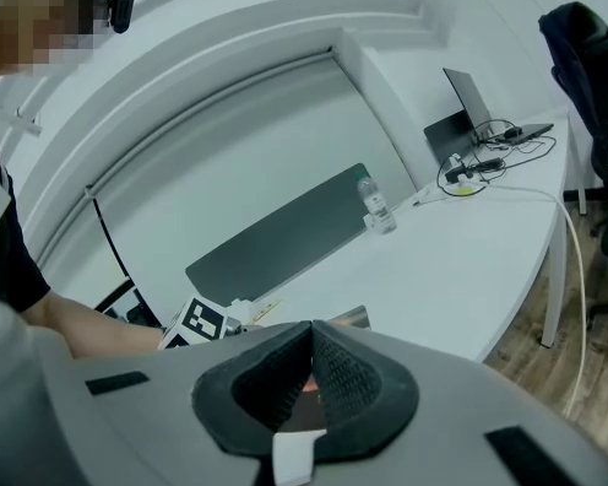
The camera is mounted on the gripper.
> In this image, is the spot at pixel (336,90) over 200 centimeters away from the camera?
No.
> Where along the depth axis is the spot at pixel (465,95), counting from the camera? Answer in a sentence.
I'd say 57.4 centimeters.
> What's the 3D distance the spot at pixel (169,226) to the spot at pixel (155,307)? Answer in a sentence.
They're about 47.5 centimeters apart.
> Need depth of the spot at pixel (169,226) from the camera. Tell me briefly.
Estimated at 85.5 centimeters.
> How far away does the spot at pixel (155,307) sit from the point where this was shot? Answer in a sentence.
It's roughly 87.8 centimeters from the lens.
